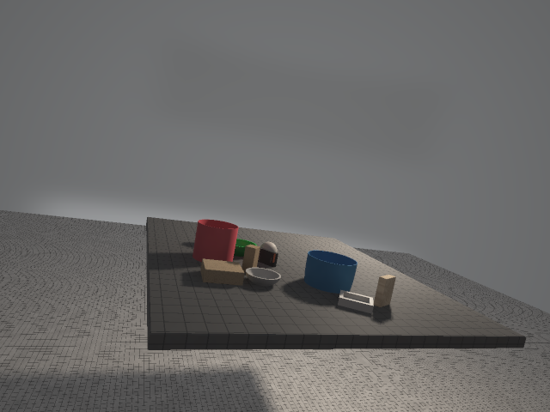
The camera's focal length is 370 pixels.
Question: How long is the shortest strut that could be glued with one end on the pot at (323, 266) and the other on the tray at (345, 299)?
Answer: 2 cm

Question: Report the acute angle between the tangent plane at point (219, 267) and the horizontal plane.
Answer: 2°

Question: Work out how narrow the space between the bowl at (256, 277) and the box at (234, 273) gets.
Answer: 1 cm

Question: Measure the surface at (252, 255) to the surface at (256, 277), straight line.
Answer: 10 cm

